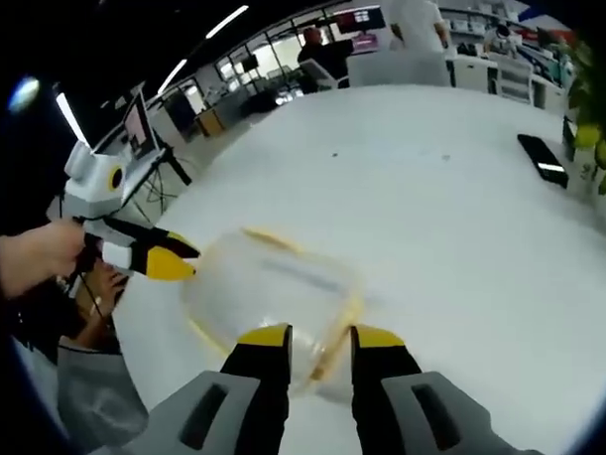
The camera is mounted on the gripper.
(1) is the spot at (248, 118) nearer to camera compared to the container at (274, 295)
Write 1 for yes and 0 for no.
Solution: 0
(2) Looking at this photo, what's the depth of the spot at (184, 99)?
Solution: ~3.99 meters
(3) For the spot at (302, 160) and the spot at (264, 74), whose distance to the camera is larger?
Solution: The spot at (264, 74)
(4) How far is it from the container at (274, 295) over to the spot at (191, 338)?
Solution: ~0.14 meters
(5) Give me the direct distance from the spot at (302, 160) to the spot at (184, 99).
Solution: ~5.60 meters
